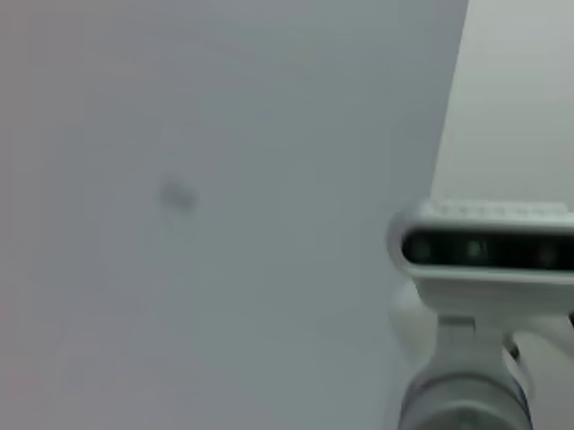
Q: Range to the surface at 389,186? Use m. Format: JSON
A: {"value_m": 0.85}
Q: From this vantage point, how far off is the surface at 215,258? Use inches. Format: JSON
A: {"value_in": 34}
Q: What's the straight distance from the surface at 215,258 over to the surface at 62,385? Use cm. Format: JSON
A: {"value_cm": 16}
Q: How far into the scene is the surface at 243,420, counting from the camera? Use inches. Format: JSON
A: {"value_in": 34}
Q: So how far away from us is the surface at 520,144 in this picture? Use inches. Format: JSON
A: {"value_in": 67}
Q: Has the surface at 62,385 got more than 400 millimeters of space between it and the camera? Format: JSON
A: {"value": true}
